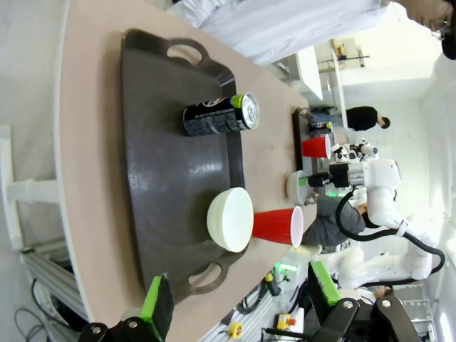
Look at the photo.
object length the can at [221, 116]	120 mm
width of the can at [221, 116]	53 mm
nearer to lens (the can at [221, 116] / the white bowl at [231, 219])	the can
